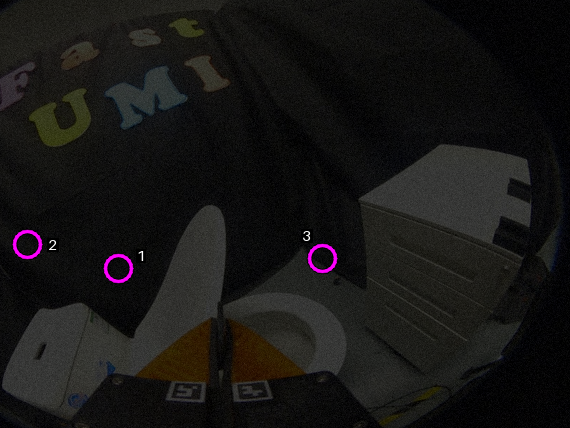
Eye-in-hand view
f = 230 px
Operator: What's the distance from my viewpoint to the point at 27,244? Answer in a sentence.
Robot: It's 53.9cm away.
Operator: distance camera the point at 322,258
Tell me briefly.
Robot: About 122.3cm from the camera.
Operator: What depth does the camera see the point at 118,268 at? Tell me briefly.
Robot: About 83.9cm.
